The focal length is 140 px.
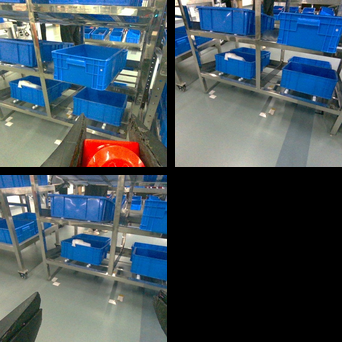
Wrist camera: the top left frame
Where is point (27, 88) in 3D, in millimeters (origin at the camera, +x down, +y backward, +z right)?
(48, -1324, -519)

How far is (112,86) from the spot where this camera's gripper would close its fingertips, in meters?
0.732

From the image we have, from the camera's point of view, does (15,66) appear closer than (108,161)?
No

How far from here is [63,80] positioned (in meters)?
0.809

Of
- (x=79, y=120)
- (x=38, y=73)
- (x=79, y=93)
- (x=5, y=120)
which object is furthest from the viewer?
(x=5, y=120)

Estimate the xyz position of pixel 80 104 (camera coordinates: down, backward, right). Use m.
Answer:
(0.173, -1.153, -0.026)

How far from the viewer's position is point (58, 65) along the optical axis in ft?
2.564

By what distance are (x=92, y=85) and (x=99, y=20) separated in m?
0.450

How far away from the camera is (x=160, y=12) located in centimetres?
57.1

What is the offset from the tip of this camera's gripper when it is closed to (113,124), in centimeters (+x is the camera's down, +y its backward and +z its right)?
(29.9, -98.7, 22.1)

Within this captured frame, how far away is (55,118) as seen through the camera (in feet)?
3.832

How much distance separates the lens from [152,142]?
0.217 ft

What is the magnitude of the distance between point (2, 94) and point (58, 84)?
0.594 meters

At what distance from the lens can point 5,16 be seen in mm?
1204

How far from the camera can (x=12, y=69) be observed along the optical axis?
1.084m

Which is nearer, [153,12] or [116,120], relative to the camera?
[153,12]

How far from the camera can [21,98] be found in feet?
4.567

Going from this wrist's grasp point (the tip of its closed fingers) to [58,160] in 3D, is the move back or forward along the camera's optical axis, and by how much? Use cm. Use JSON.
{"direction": "back", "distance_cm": 3.9}

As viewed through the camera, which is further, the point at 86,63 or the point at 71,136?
the point at 86,63

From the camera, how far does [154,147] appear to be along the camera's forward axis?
63mm

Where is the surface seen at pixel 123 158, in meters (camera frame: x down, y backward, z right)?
(0.037, -0.065, 0.019)

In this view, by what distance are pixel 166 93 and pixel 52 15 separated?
89.0 centimetres

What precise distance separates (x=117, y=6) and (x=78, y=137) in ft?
2.307

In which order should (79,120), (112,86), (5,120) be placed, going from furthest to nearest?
1. (5,120)
2. (112,86)
3. (79,120)

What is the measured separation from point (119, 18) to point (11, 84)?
113.6 centimetres

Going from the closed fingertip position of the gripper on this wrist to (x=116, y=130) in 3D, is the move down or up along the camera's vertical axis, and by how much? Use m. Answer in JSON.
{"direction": "down", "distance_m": 0.381}

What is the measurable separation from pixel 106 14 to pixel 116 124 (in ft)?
2.581
